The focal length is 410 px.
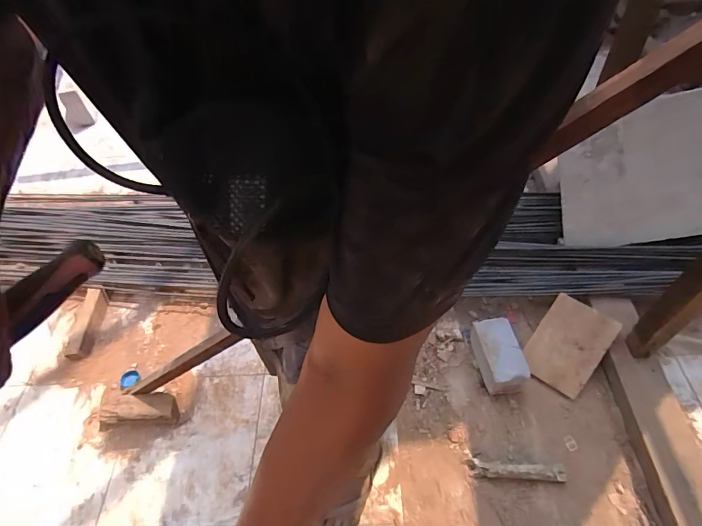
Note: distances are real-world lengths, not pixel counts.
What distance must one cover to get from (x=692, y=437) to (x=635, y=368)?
0.188 m

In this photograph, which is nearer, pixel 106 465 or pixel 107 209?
pixel 106 465

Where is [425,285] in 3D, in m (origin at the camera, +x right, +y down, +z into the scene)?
(0.039, 0.012, 0.216)

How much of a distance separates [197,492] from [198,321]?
53.6cm

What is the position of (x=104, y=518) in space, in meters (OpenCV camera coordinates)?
(-0.640, 0.661, 1.066)

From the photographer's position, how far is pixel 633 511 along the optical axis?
3.158ft

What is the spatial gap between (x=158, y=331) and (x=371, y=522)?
91.1 cm

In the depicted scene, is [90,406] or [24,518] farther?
[90,406]

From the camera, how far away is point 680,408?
1.038m

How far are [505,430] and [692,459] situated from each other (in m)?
0.412

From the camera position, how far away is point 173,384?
125.5cm

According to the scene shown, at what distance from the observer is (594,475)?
1.006 meters

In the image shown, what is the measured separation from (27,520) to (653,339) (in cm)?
166.1

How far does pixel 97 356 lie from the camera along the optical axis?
1382 millimetres

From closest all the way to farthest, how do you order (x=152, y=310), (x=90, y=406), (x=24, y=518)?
(x=24, y=518) → (x=90, y=406) → (x=152, y=310)

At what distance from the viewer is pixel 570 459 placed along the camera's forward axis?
1035 mm

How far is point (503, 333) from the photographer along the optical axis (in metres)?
1.159

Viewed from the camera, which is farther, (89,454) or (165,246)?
(165,246)

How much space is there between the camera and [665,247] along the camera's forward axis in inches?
47.40

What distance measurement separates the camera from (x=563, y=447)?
105.4 centimetres

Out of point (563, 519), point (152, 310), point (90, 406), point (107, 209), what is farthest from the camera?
point (107, 209)

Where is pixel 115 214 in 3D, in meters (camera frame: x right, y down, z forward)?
(-0.939, -0.196, 1.641)

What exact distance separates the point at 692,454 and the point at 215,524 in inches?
45.83
